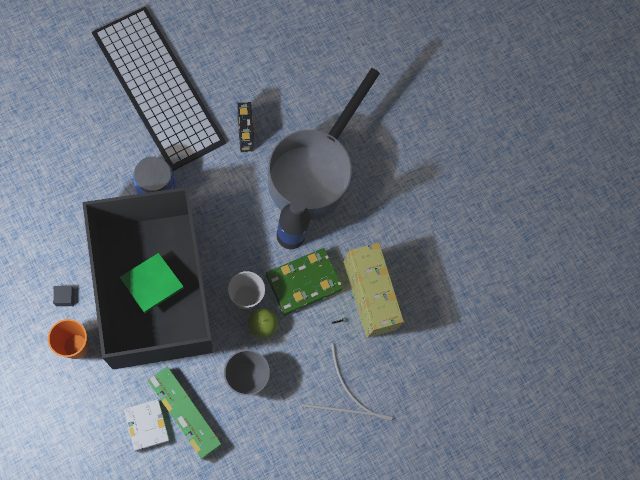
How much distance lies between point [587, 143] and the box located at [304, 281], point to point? Somewhere around 0.71 m.
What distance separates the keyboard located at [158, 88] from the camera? The depth is 2.09 m.
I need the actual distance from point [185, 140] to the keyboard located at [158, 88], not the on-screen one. Best guess: 0.13 m.
